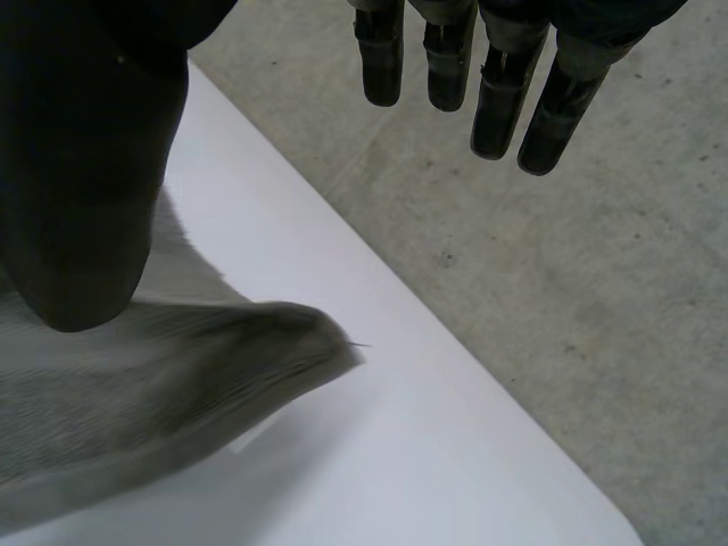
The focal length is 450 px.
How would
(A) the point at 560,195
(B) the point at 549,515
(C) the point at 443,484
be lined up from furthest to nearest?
(A) the point at 560,195, (B) the point at 549,515, (C) the point at 443,484

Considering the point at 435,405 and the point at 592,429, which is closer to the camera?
the point at 435,405

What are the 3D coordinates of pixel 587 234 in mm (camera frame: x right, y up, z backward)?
(287, 43, -561)

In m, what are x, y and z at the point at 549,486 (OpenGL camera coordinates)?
(0.223, -0.254, -0.521)

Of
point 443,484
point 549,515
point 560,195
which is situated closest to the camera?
point 443,484

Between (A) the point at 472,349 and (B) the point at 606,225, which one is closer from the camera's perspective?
(B) the point at 606,225

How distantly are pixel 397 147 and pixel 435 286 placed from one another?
20.9 centimetres

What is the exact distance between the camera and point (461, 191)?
2.039 ft

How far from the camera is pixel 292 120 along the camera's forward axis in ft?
2.362

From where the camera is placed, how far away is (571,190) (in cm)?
56.3

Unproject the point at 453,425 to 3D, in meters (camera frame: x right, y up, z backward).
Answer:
(0.101, -0.170, -0.485)

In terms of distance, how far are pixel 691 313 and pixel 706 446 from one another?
0.164 meters

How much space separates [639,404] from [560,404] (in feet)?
0.306

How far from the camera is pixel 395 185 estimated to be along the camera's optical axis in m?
0.661

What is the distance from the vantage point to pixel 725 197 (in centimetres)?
49.8

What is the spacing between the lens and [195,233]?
44.2 cm

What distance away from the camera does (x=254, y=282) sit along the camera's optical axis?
0.442 m

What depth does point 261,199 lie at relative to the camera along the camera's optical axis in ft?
1.865

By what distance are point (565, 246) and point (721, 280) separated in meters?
0.169

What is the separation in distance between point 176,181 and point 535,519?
20.63 inches

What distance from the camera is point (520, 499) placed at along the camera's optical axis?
0.472 m

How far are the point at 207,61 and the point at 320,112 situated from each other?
0.249 metres

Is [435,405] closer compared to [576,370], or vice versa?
[435,405]
